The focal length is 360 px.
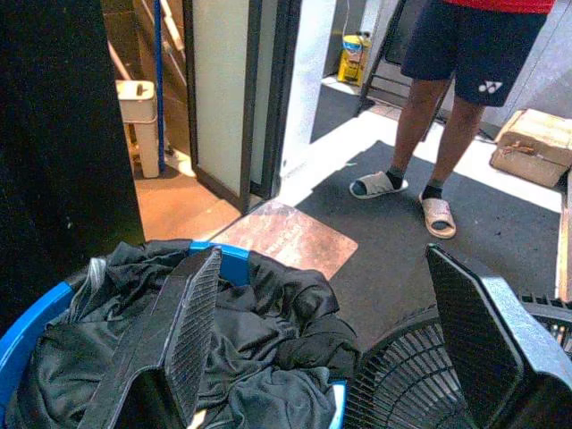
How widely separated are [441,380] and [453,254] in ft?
0.954

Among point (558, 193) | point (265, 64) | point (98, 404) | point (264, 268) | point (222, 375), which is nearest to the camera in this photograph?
point (98, 404)

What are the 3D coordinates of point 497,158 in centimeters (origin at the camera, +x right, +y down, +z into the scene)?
(90.2, -23.5, 152.6)

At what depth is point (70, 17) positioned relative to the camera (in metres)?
0.329

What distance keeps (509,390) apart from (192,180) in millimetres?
1261

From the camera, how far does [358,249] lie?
1.104 metres

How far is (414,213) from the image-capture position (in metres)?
1.263

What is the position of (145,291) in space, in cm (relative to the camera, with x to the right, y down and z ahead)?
(-15.8, 8.7, 39.6)

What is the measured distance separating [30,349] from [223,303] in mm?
177

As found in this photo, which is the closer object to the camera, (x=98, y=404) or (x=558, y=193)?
(x=98, y=404)

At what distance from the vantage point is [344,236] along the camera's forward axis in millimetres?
1140

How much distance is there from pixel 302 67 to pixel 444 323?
104.7 cm

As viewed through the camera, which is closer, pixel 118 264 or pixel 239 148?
pixel 118 264

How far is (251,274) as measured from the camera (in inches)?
16.57

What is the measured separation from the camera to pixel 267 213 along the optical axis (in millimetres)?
1180

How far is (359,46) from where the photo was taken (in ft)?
6.060

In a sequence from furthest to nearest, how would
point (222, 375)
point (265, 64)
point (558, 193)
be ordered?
point (558, 193) → point (265, 64) → point (222, 375)

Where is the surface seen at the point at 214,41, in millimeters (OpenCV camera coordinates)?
(-199, -464, 959)

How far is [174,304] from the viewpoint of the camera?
8.0cm

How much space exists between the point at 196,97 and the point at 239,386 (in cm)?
95.2

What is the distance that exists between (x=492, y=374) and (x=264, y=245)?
1.010 m

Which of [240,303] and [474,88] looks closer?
[240,303]

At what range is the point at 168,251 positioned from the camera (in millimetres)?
412
